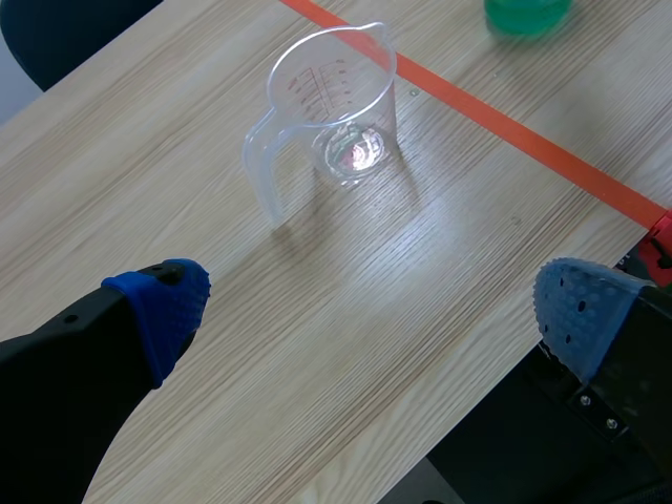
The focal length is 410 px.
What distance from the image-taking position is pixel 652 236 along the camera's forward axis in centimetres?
27.2

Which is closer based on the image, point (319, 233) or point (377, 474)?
point (377, 474)

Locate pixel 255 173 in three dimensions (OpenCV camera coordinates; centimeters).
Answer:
(-6.1, -6.3, 30.0)

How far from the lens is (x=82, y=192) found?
0.421 meters

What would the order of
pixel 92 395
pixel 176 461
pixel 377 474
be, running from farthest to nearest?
1. pixel 176 461
2. pixel 377 474
3. pixel 92 395

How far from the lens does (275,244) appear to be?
1.115 ft

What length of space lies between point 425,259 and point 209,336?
17.6cm

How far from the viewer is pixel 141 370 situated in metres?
0.087

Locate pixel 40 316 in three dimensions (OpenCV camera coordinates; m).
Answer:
(-0.270, 0.050, 0.368)

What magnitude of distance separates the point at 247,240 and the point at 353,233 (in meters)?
0.091

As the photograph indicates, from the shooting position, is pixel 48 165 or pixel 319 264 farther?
pixel 48 165

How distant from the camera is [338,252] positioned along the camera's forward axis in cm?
32.3

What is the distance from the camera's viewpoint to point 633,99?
315mm

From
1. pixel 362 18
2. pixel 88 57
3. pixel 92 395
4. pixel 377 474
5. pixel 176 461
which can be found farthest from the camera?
pixel 88 57

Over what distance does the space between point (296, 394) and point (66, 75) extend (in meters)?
0.516

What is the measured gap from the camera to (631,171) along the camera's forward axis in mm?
293

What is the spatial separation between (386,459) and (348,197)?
7.75 inches

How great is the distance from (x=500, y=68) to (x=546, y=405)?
346 mm

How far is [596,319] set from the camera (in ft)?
0.279

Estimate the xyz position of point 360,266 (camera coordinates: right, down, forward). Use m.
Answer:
(0.016, 0.004, 0.314)

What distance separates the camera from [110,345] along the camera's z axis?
0.254 ft

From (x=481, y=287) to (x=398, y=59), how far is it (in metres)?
0.238

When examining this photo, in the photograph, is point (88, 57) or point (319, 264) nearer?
point (319, 264)
